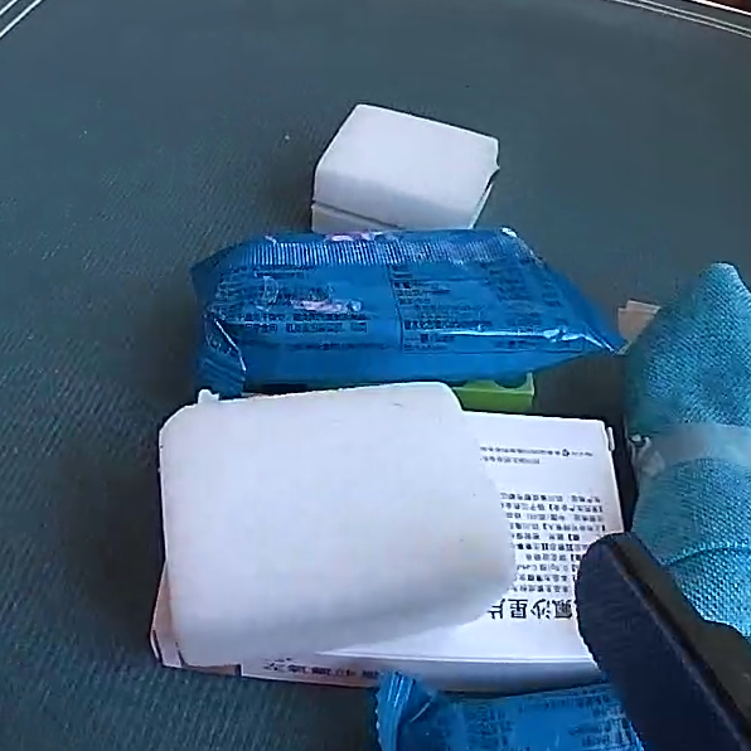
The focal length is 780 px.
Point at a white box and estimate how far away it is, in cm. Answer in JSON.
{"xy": [556, 468], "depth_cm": 16.8}
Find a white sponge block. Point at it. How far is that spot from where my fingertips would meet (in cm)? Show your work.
Where the fingertips would meet: pixel (262, 518), depth ~ 13.1 cm
White sponge block: pixel (318, 519), depth ~ 13.1 cm
Forward = object depth - fingertip depth = 13.1 - 13.1 = 0.0 cm
Right of the fingertips ~ 1.0 cm
Down from the fingertips ~ 0.1 cm
Straight-line distance = sqrt(forward**2 + right**2 + down**2) = sqrt(0.0**2 + 1.0**2 + 0.1**2) = 1.0 cm
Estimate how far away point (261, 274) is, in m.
0.187
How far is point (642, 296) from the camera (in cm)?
23.8
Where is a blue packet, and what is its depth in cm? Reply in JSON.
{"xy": [296, 309], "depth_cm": 17.8}
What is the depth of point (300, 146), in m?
0.292
